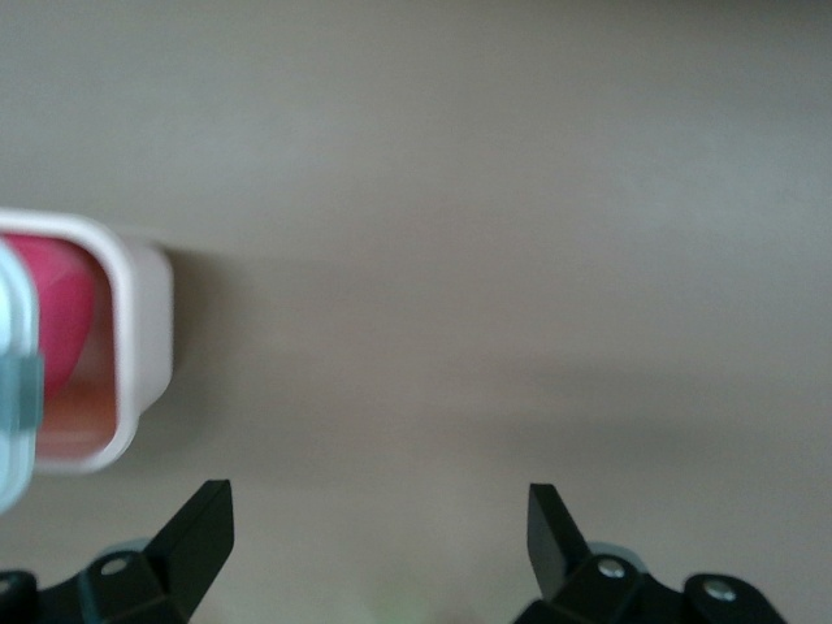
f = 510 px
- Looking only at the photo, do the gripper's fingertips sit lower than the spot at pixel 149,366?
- yes
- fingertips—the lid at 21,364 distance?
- roughly 374 millimeters
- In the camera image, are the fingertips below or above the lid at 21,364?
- below
